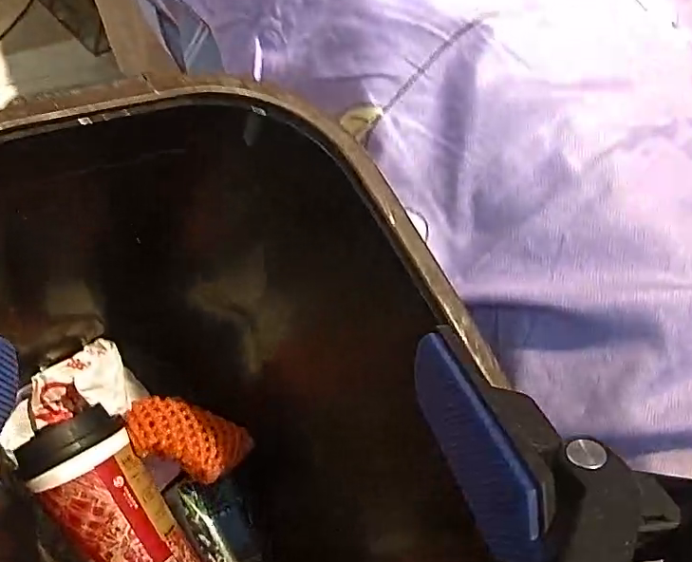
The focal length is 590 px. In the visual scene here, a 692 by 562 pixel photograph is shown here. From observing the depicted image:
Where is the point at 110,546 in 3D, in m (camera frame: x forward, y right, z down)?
(0.325, -0.138, 0.176)

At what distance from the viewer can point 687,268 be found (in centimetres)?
26.9

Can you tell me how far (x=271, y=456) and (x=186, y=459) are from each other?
5.8cm

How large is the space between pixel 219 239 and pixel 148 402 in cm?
13.9

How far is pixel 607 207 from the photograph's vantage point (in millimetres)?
281

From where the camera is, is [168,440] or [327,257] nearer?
[327,257]

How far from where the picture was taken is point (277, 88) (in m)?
0.260

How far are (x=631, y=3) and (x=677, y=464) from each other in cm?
45.0

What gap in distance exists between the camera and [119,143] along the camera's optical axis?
0.236 m

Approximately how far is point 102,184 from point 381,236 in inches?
5.20

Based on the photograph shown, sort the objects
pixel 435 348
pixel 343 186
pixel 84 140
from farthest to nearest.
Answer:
1. pixel 343 186
2. pixel 84 140
3. pixel 435 348

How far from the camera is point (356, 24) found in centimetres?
32.9

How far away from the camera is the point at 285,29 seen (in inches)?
14.48

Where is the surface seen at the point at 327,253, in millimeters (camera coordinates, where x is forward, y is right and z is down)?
(283, -9, -13)

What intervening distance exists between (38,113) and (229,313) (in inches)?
7.83

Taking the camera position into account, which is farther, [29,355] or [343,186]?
[29,355]

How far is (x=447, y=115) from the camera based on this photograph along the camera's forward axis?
315 mm

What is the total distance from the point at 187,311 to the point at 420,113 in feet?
0.690

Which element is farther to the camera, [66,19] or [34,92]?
[66,19]

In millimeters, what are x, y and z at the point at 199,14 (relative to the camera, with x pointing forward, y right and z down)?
(436, -117, -220)

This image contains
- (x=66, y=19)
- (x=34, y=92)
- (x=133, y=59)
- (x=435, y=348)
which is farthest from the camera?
(x=66, y=19)

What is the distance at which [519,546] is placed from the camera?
0.076 metres

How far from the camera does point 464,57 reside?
308 millimetres
